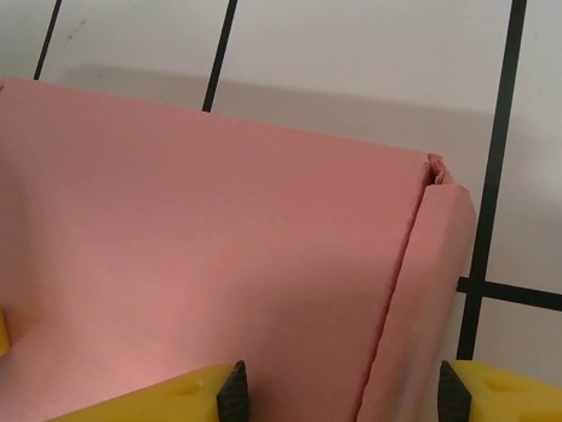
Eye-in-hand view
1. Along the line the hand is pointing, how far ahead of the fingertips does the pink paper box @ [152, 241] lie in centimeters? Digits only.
3.3
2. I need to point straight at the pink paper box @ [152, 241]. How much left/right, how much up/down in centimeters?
4.6 to the left / 1.4 up
